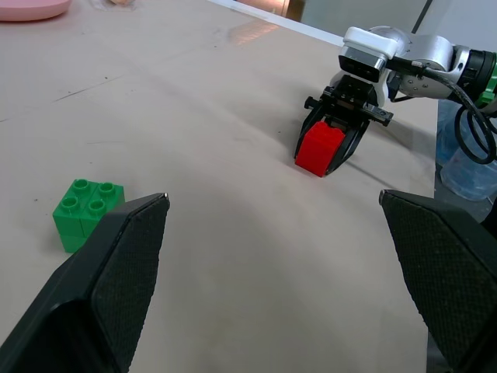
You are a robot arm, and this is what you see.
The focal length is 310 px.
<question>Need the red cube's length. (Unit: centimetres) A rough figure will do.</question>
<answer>The overall length of the red cube works out to 5 cm.</answer>
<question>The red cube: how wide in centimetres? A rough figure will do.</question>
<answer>Measured across, the red cube comes to 3 cm.</answer>
